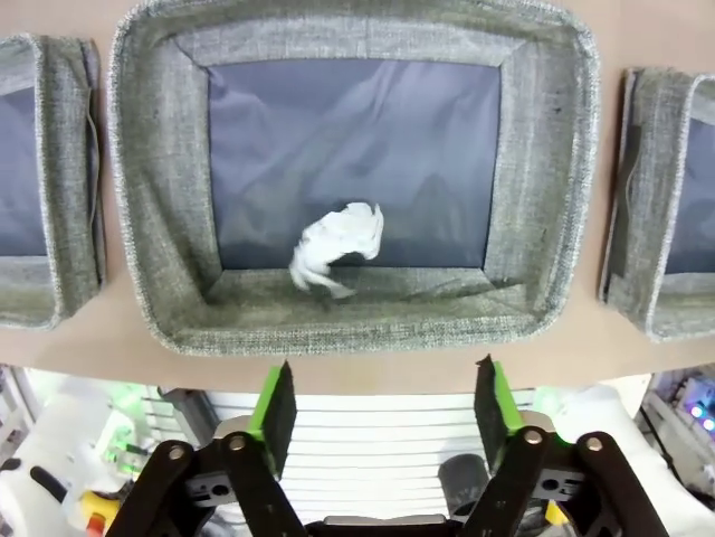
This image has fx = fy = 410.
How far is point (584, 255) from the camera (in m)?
0.32
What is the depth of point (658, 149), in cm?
23.3
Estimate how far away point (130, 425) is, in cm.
52.3
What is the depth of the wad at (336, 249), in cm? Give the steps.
Real span ≈ 7.1 cm
Endpoints: (319, 285), (360, 202)
Span in pixels = √((360 − 319)² + (285 − 202)²) = 93 px
Distance from the camera = focal length × real span ÷ span in pixels = 410 × 7.1 ÷ 93 = 31.3 cm
